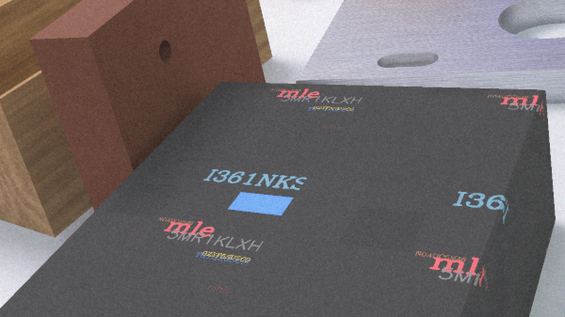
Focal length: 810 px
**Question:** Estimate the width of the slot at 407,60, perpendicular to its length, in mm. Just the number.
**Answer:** 14

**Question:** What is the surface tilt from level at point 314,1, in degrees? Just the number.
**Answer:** 0

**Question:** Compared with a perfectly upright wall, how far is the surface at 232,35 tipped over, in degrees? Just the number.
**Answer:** 0

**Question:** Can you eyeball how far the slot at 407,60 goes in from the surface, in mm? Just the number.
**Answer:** 5

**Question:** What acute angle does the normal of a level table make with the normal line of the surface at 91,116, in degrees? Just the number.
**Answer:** 90

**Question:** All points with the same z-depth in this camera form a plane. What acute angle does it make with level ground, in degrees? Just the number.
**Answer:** 59

